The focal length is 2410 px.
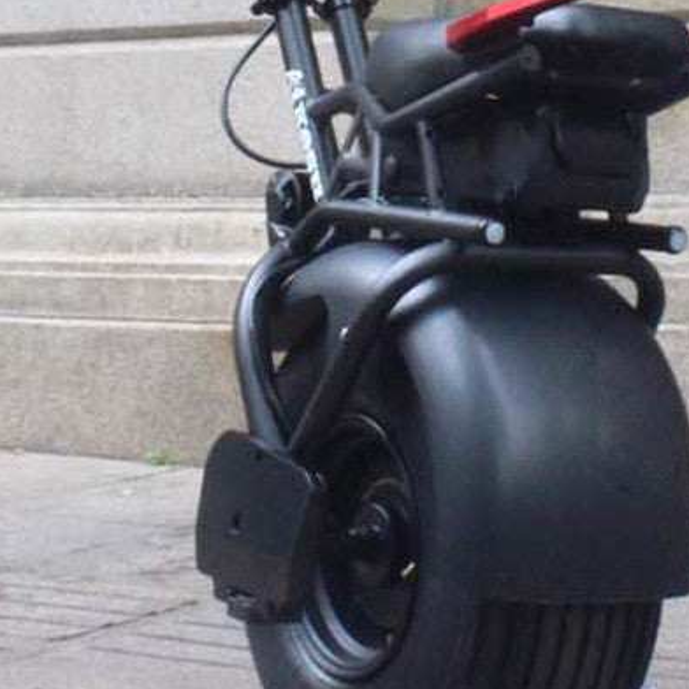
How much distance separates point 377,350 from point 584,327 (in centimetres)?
34

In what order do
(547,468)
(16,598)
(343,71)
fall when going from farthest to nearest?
1. (16,598)
2. (343,71)
3. (547,468)

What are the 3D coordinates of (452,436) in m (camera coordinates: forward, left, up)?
(3.57, -0.16, -0.14)

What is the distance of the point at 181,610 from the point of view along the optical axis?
5.68m

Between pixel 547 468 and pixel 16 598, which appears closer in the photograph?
pixel 547 468

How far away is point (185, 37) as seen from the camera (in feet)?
27.5

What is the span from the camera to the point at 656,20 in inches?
142

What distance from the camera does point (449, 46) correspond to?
362cm

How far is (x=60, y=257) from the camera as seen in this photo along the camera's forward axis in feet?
28.0

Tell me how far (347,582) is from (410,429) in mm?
379

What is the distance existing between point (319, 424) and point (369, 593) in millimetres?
286

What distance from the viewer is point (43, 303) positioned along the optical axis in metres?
8.54

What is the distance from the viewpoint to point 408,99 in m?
3.80

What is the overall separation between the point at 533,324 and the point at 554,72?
1.28ft

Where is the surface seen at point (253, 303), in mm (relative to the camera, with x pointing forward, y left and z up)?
(4091, 153, 70)

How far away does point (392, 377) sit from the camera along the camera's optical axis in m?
3.78

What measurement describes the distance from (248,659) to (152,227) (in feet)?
11.4

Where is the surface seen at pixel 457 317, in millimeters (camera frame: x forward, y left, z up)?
(3650, -172, 41)

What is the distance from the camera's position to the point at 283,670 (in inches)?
158

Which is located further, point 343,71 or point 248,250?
point 248,250

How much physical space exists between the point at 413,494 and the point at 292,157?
15.0 ft

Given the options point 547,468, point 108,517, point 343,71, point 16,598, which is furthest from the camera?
point 108,517

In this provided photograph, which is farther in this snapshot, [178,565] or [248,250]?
[248,250]
